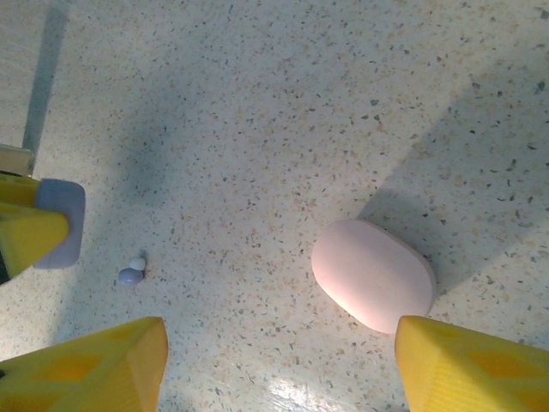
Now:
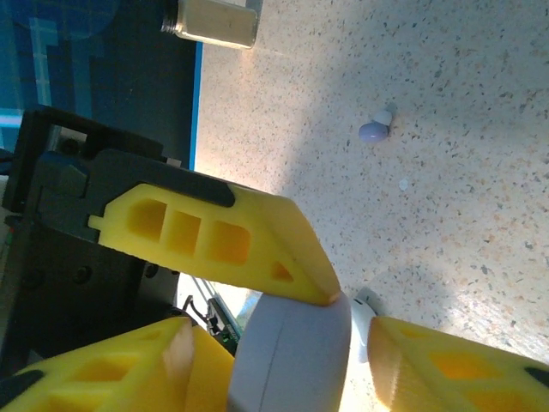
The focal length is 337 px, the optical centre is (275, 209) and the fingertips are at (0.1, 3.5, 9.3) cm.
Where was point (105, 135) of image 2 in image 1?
out of view
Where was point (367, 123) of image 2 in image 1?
[125, 268]
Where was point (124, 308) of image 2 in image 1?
out of view
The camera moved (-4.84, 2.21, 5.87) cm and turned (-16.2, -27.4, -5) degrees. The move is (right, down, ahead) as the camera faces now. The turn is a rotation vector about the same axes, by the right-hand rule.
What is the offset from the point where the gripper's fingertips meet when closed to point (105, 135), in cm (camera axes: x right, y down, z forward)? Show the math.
Same point in image 1: out of view, so can't triangulate
Estimated depth ≈ 11.4 cm
Right of the camera = (x - centre x) * depth / focal length = (105 - 275) * 11.4 / 337 = -5.8 cm
Down from the camera = (y - centre y) * depth / focal length = (135 - 209) * 11.4 / 337 = -2.5 cm
Offset = (right, down, depth) - fingertips = (-5.8, -2.5, 11.4) - (0.1, 3.5, 9.3) = (-5.9, -6.0, 2.1) cm
Between the fingers? no
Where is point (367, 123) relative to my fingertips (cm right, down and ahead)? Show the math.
Same point in image 1: (125, 268)
Lens distortion: small
Without the rotation = (125, 268) rotated by (16.2, 27.4, 5) degrees = (296, 164)
Parallax in x = 296 - 367 = -71 px
Pixels from centre = 296 - 275 = 21 px
Depth = (focal length * move right - pixels from centre * move ahead) / parallax = (337 * (-4.84) - 21 * 5.87) / (-71) = (-1631.08 - 123.27) / (-71) = -1754.35 / (-71) = 24.7 cm
Right of the camera = (x - centre x) * depth / focal length = (367 - 275) * 24.7 / 337 = 6.7 cm
Down from the camera = (y - centre y) * depth / focal length = (123 - 209) * 24.7 / 337 = -6.3 cm
Offset = (right, down, depth) - fingertips = (6.7, -6.3, 24.7) - (0.1, 3.5, 9.3) = (6.6, -9.8, 15.4) cm
Between the fingers? no
